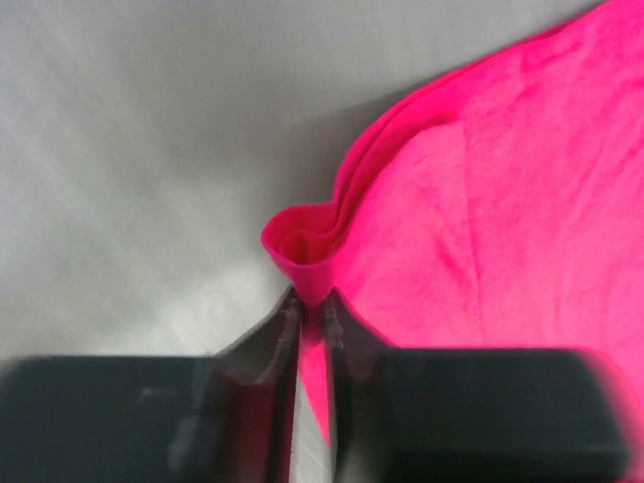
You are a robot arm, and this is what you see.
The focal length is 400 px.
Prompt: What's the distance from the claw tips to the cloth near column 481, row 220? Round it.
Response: 13 centimeters

